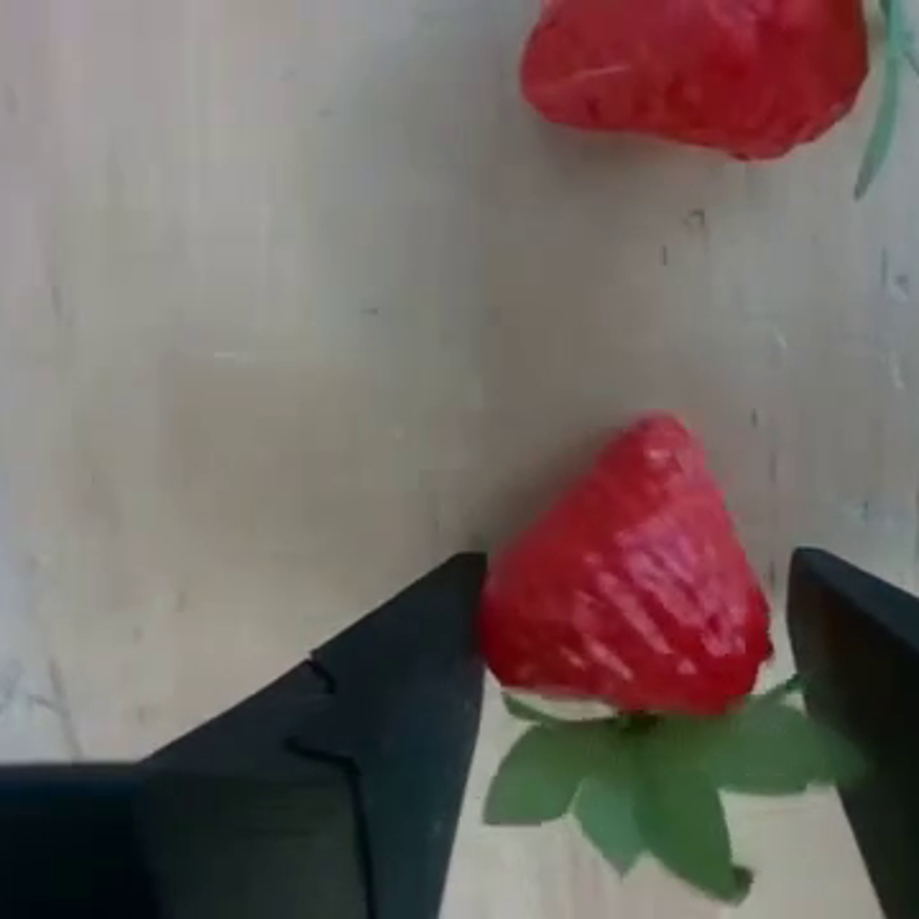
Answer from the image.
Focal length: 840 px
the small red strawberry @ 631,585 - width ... 3.0 cm
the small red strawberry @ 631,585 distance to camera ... 8.3 cm
